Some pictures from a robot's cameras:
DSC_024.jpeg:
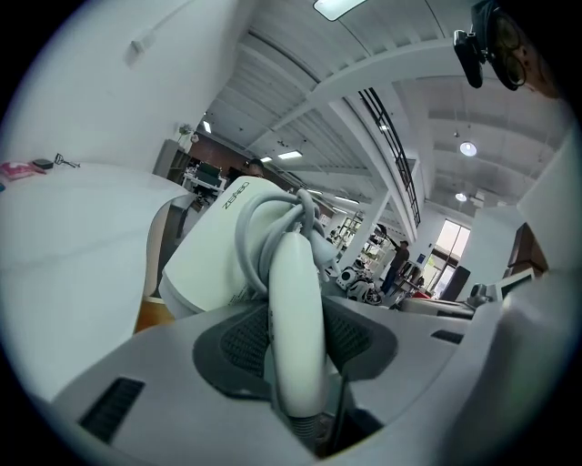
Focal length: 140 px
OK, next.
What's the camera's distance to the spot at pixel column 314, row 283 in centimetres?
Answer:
Measured from the camera, the spot at pixel column 314, row 283 is 8 cm away.
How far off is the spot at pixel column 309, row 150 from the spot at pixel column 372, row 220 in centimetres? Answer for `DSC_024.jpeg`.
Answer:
Between the spot at pixel column 372, row 220 and the spot at pixel column 309, row 150, the distance is 232 cm.
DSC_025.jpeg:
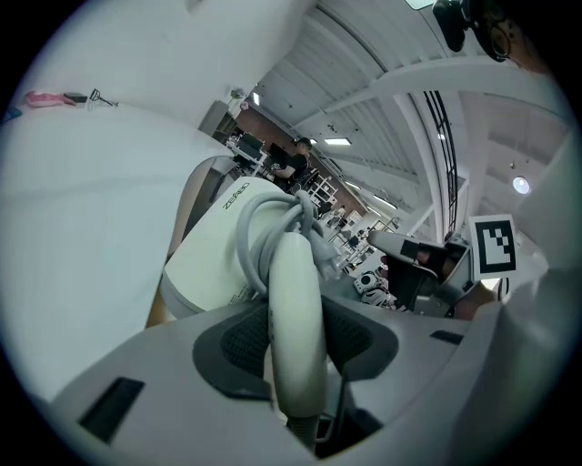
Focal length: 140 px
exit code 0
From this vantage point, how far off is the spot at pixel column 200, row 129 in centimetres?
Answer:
Along the camera's viewing axis, the spot at pixel column 200, row 129 is 100 cm out.
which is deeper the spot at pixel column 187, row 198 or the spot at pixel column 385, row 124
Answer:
Looking at the spot at pixel column 187, row 198 and the spot at pixel column 385, row 124, the one further back is the spot at pixel column 385, row 124.
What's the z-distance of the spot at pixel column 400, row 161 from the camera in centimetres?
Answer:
The spot at pixel column 400, row 161 has a depth from the camera of 221 cm.
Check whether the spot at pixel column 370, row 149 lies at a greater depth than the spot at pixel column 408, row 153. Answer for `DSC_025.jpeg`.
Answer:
yep
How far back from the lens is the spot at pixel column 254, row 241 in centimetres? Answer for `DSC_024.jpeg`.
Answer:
Measured from the camera, the spot at pixel column 254, row 241 is 9 cm away.
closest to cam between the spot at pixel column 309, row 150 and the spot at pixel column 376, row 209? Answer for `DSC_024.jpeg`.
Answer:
From the camera's viewpoint, the closer of the spot at pixel column 309, row 150 and the spot at pixel column 376, row 209 is the spot at pixel column 376, row 209.
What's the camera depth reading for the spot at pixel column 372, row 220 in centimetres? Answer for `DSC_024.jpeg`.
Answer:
The spot at pixel column 372, row 220 is at a depth of 269 cm.
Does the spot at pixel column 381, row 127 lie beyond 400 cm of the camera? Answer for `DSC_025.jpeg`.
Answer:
nope
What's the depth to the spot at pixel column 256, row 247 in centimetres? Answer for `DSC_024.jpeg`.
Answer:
Along the camera's viewing axis, the spot at pixel column 256, row 247 is 9 cm out.
